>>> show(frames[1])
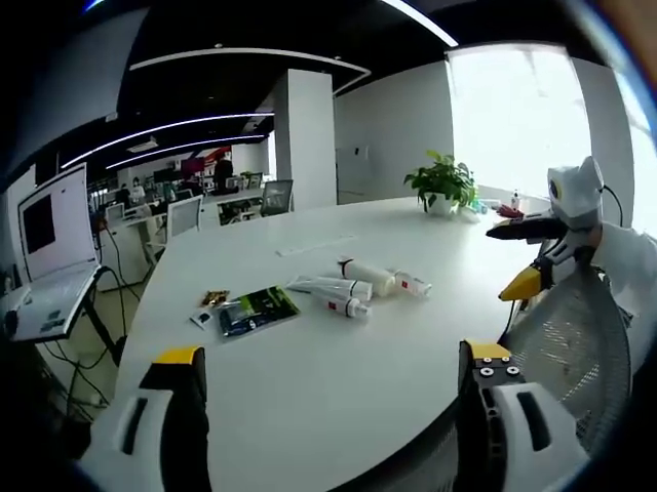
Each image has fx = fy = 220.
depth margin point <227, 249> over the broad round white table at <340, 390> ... 491 mm
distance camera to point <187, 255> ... 688 mm
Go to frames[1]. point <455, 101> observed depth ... 1942 mm
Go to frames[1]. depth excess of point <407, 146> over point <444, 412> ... 2565 mm
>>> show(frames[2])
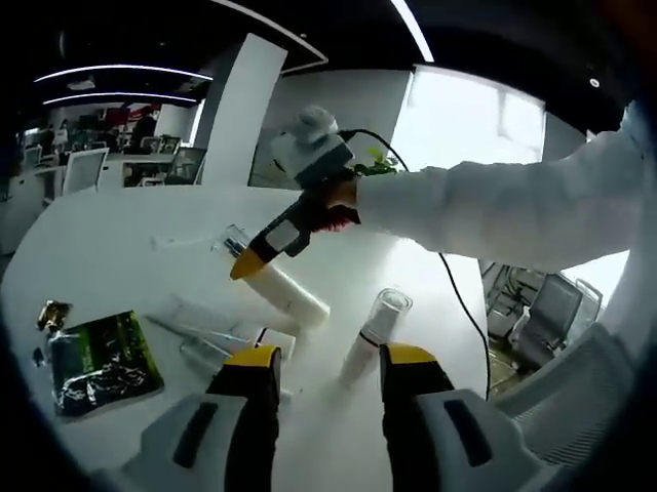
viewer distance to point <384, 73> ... 2214 mm
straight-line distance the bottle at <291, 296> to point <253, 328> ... 57 mm
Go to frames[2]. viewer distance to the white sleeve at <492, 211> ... 146 mm
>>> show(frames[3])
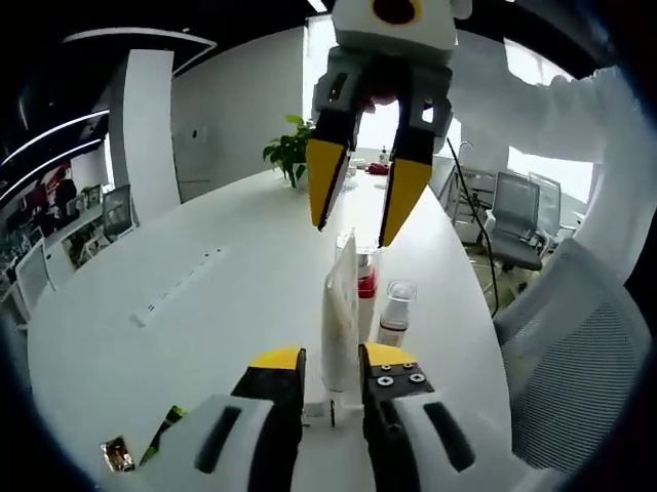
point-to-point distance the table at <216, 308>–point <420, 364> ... 333 mm
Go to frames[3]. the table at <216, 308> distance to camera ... 327 mm
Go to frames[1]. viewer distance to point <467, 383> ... 67 mm
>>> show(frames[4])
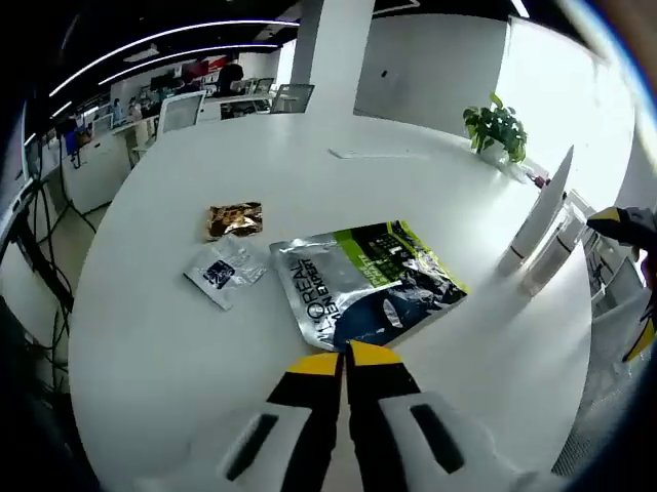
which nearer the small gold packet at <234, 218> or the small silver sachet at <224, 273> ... the small silver sachet
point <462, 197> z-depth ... 356 mm
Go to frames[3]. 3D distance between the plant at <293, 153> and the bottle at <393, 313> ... 860 mm
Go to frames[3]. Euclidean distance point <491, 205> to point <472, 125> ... 905 mm
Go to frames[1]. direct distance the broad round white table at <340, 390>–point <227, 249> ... 652 mm
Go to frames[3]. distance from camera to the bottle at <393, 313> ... 199 mm
